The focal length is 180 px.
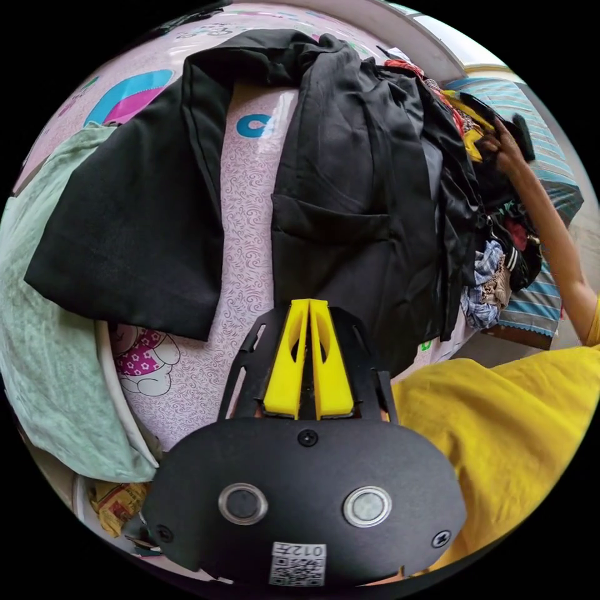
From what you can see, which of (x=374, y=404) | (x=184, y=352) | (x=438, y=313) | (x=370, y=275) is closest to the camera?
(x=374, y=404)

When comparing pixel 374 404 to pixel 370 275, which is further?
pixel 370 275

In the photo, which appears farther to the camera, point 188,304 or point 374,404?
point 188,304

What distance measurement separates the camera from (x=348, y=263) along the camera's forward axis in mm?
196

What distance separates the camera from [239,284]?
154mm

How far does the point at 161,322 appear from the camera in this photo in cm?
12.2

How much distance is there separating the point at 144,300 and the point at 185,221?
7.4cm

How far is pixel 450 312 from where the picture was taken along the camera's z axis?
37.8 cm

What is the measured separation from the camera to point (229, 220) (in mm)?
142

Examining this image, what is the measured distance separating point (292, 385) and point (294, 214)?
0.478ft

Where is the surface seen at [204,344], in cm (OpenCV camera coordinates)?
(-9.7, 3.9, 15.7)

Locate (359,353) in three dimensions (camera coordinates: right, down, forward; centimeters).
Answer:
(2.8, 2.4, 8.2)

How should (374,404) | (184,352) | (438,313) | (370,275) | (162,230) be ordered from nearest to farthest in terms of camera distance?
(374,404), (162,230), (184,352), (370,275), (438,313)

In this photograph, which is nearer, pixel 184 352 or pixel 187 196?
pixel 187 196

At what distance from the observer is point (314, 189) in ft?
0.530

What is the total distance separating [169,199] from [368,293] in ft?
0.765

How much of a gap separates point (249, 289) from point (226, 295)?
0.89 inches

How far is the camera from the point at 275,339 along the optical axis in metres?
0.090

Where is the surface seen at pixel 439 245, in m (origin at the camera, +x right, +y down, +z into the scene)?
(0.322, -0.140, 0.325)

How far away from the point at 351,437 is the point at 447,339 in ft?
1.686

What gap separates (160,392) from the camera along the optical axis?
14.1cm

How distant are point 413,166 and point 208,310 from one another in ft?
1.250

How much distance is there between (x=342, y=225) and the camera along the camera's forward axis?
0.583ft
